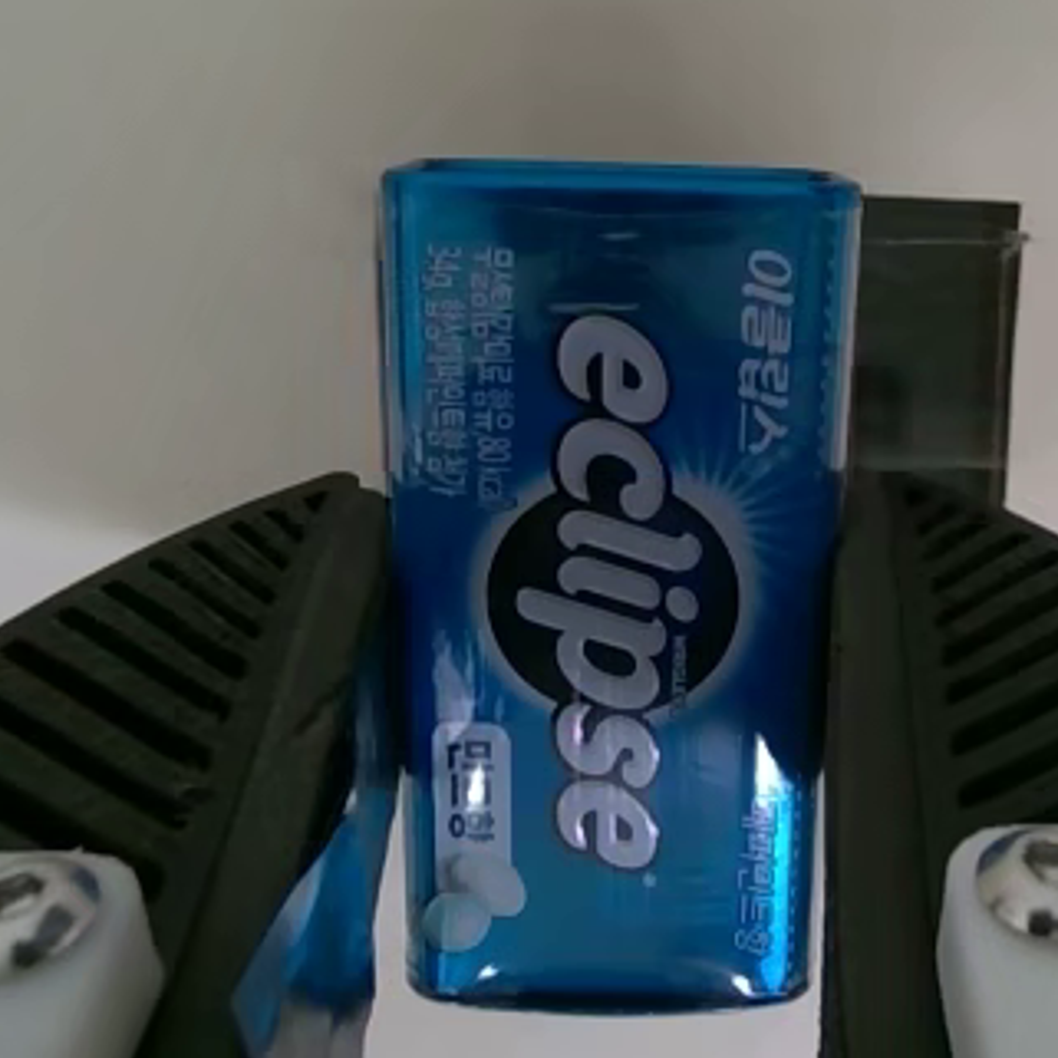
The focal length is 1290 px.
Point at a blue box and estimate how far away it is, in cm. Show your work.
Position in the image: (617, 337)
Edges: (594, 1006), (622, 166)
Size in pixels = sqrt((622 - 594)^2 + (1006 - 166)^2) = 840 px
Physical size ≈ 7.4 cm
Depth = focal length * physical size / size in pixels = 1290 * 7.4 / 840 = 11.4 cm
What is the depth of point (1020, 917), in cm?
6.5
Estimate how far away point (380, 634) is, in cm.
10.7
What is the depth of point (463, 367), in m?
0.105
